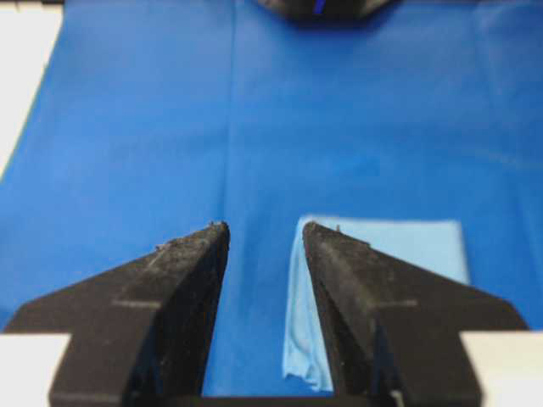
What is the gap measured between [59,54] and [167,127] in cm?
18.4

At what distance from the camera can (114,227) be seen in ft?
1.69

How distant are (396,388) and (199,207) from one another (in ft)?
1.49

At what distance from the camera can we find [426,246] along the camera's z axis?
47.9 centimetres

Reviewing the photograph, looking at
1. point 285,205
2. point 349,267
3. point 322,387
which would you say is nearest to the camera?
point 349,267

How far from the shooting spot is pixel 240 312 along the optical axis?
464 millimetres

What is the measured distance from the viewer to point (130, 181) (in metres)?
0.54

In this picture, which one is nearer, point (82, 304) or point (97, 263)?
point (82, 304)

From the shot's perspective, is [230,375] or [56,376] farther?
[230,375]

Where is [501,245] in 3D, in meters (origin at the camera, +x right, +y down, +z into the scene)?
(0.209, 0.031, 0.495)

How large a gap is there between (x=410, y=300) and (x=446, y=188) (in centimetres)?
46.8

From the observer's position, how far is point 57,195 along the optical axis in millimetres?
537

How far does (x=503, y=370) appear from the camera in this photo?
0.08 m

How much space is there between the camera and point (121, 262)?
1.621 ft

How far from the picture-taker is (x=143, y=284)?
9.8cm

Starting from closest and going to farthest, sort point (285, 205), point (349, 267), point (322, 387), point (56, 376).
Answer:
point (56, 376), point (349, 267), point (322, 387), point (285, 205)

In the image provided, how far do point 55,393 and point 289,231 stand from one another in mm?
435

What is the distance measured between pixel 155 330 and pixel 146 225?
44.1 centimetres

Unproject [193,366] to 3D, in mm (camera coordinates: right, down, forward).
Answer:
(-16, 34, 119)

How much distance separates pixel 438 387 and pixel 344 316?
3.5cm

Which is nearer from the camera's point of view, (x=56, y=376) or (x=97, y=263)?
(x=56, y=376)

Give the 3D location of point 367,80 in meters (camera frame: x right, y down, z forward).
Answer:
(0.111, -0.146, 0.614)

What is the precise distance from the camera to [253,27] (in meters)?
0.67
